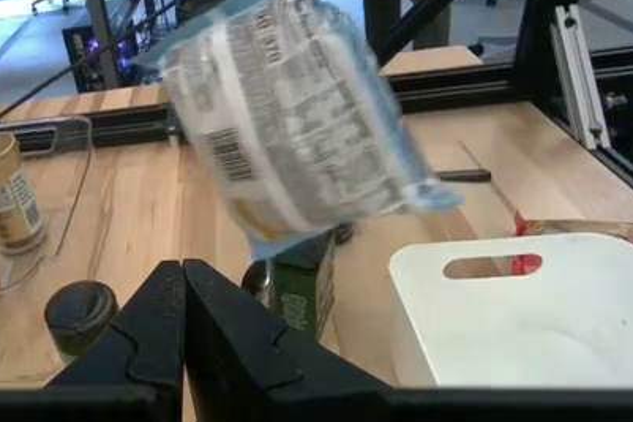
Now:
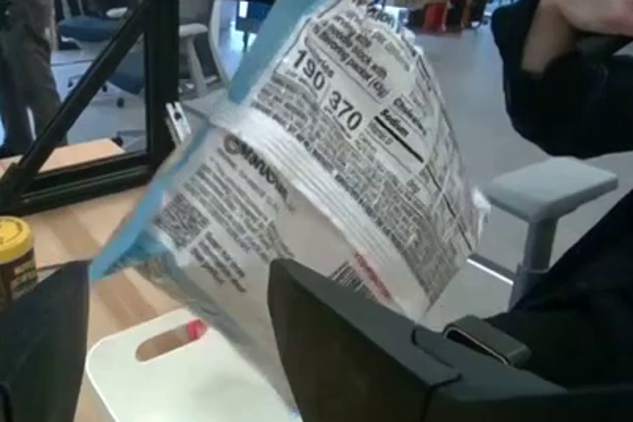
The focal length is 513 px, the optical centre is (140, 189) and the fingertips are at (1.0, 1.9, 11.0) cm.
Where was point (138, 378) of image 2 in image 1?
[440, 292]
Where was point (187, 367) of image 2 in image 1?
[503, 298]
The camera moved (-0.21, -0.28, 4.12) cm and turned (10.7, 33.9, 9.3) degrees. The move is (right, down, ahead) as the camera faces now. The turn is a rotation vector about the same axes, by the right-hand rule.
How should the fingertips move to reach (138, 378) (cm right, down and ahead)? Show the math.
Same point in image 1: (440, 292)
Lens distortion: small
With the camera's turn undone = (440, 292) rotated by (-10.7, -33.9, -9.3) degrees = (132, 353)
Disparity in y = 353 − 378 = -25 px
Pixels from centre = 353 − 189 = 164 px
Depth = (focal length × move down − pixels from centre × move ahead) ÷ disparity = (513 × (-0.28) − 164 × 4.12) ÷ (-25) = (-143.64 − 675.68) ÷ (-25) = -819.32 ÷ (-25) = 32.8 cm
Right of the camera = (x − centre x) × depth ÷ focal length = (138 − 140) × 32.8 ÷ 513 = -0.1 cm
Down from the camera = (y − centre y) × depth ÷ focal length = (378 − 189) × 32.8 ÷ 513 = 12.1 cm
Offset = (right, down, depth) − fingertips = (-0.1, 12.1, 32.8) − (1.0, 1.9, 11.0) = (-1.1, 10.2, 21.8) cm
Between the fingers? no
